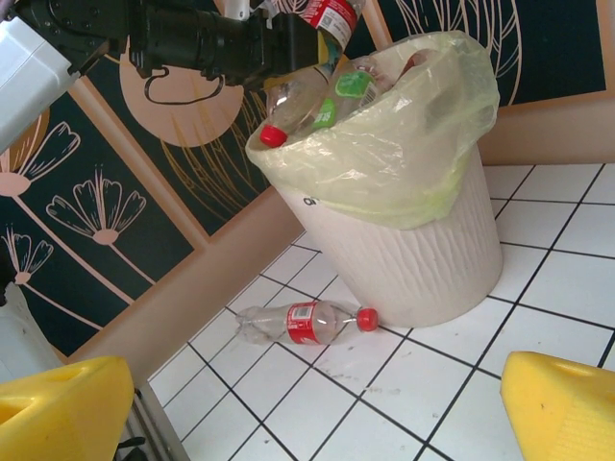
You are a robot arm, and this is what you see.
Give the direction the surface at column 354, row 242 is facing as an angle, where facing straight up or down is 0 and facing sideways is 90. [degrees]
86
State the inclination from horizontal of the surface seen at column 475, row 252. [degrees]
85
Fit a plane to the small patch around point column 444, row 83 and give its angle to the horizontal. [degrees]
58
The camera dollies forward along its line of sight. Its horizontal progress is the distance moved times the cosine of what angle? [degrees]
26
